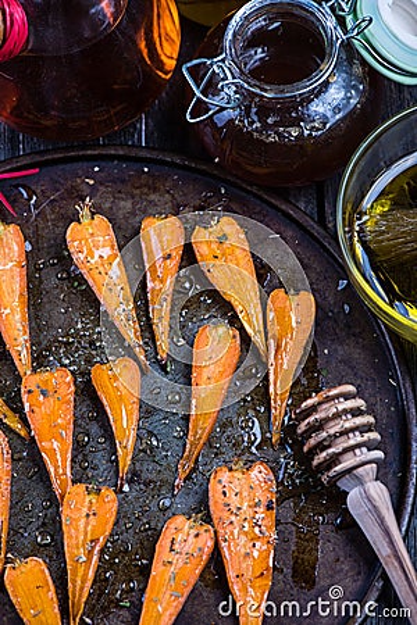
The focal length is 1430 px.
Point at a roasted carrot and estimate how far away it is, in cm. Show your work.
Location: (207, 388)
Edge pixels: (177, 492), (224, 324)
Span in the image = √((224 - 177)² + (492 - 324)²) = 174 px
Actual span ≈ 8.5 cm
Distance = focal length · actual span / span in the image = 1430 · 8.5 / 174 = 69.9 cm
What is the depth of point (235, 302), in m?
0.706
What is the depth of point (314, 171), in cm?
70.1
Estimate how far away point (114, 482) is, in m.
0.687
